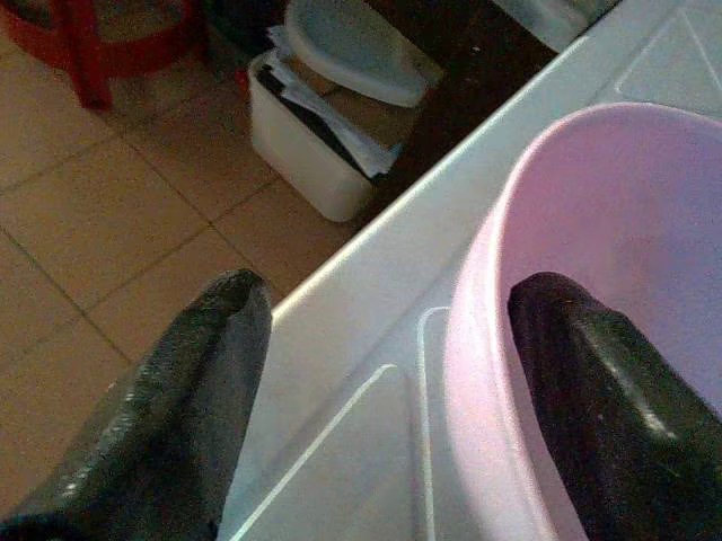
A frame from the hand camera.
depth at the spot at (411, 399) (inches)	4.9
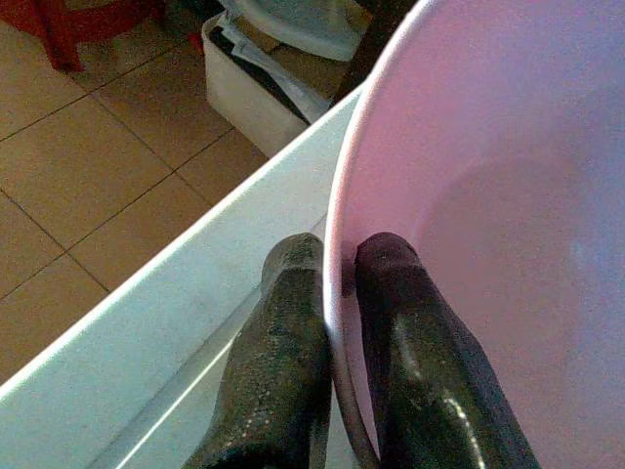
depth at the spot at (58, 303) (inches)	28.3
